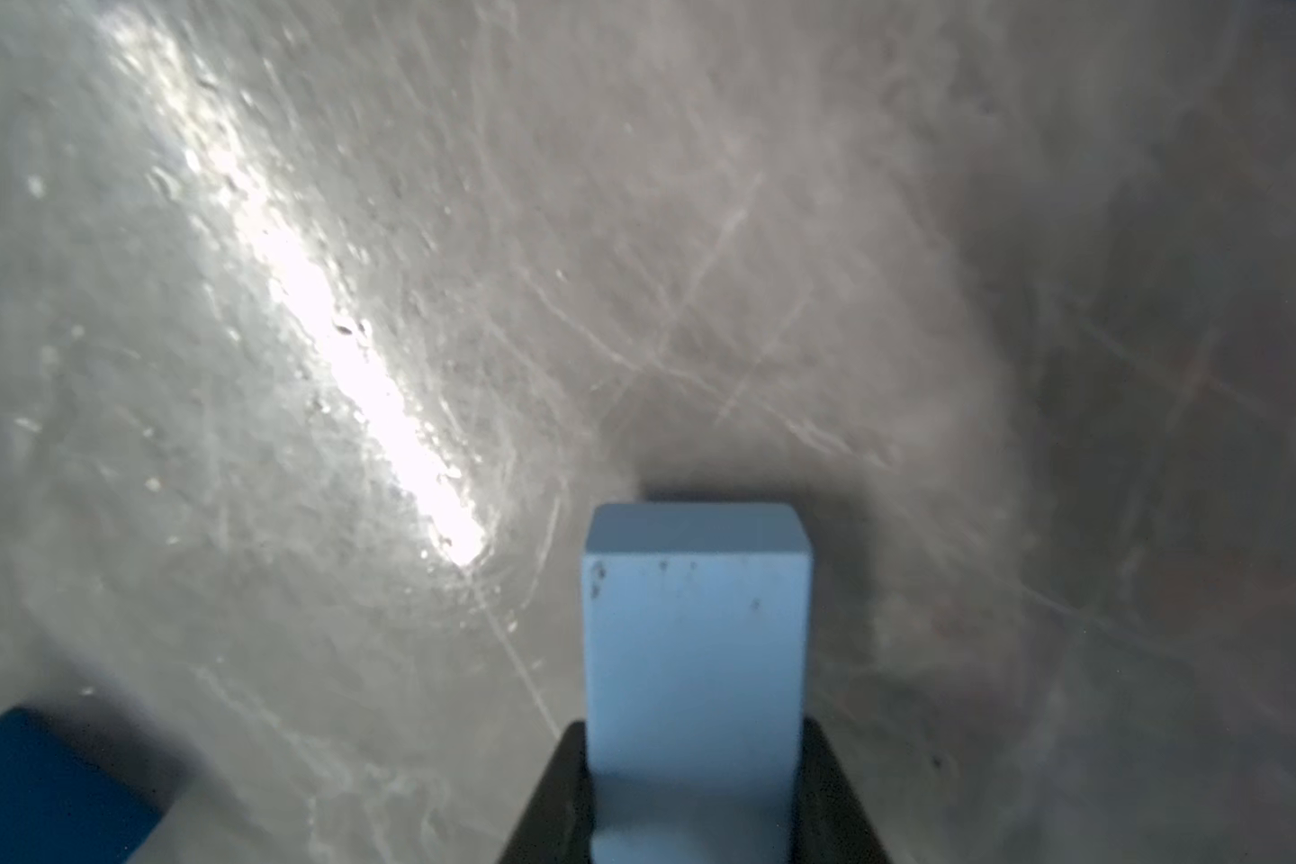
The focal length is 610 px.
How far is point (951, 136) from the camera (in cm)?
8.7
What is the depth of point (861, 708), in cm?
10.9
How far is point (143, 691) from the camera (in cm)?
10.2
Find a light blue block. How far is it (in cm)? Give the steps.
Location: (691, 572)
Opposite edges: (587, 726), (801, 726)
Apparent size = 801 - 587 = 214 px
Actual size ≈ 2.8 cm
Distance from the camera = focal length × actual size / apparent size = 610 × 2.8 / 214 = 8.0 cm
